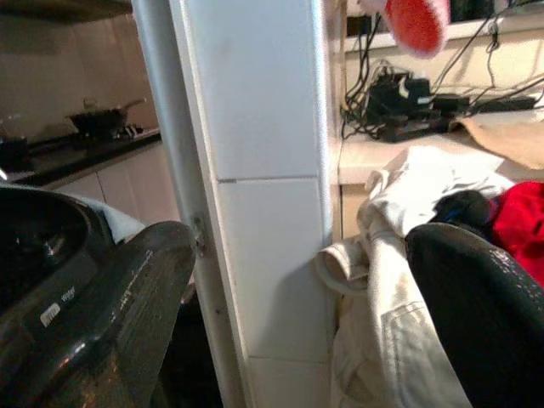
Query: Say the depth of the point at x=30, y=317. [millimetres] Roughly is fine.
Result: 255 millimeters
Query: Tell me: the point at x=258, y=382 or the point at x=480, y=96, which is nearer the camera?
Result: The point at x=258, y=382
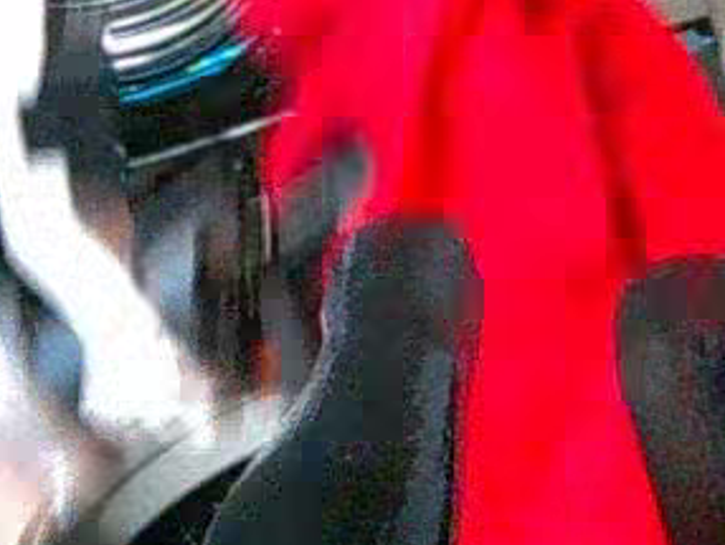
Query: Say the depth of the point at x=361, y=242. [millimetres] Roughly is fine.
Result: 100 millimeters
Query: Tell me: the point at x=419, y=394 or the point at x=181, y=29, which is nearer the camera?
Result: The point at x=419, y=394
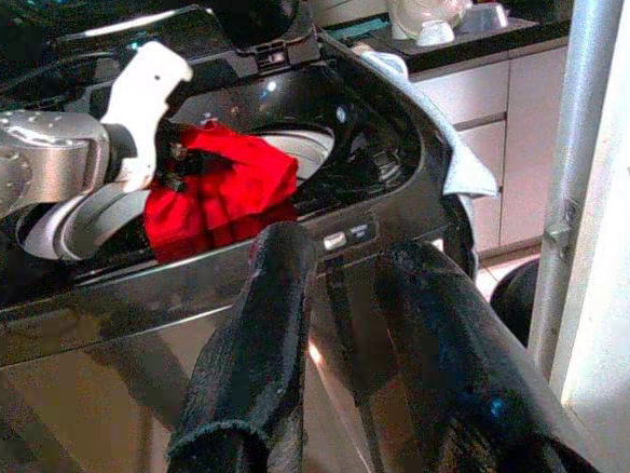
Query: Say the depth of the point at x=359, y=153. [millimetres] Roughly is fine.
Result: 447 millimeters
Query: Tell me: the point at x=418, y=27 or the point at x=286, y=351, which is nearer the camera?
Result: The point at x=286, y=351
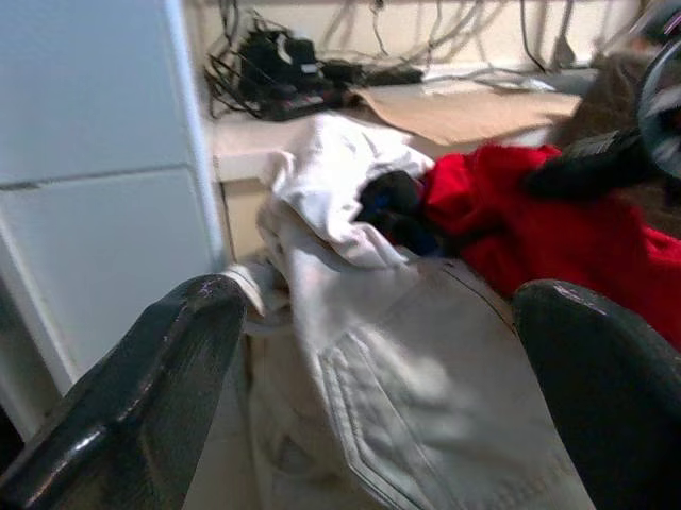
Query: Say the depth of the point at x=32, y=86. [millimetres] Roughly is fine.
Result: 242 millimeters
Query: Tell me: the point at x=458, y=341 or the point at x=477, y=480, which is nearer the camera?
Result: The point at x=477, y=480
